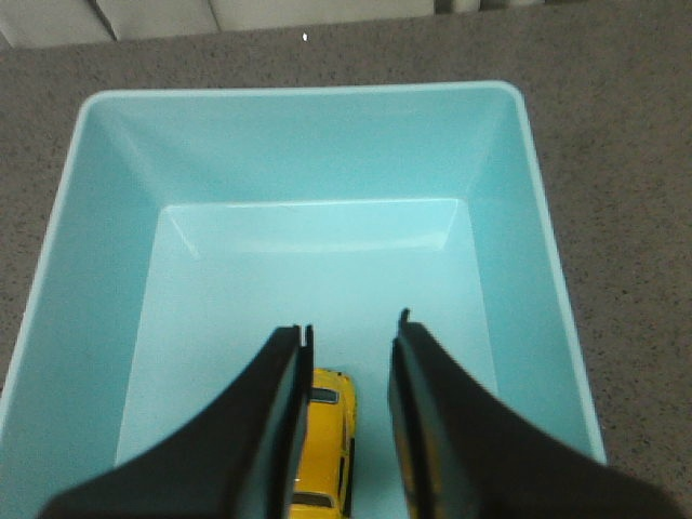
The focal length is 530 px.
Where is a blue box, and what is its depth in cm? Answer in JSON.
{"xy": [220, 216], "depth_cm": 37.9}
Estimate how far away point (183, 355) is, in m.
0.33
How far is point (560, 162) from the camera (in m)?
0.40
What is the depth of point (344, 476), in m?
0.27
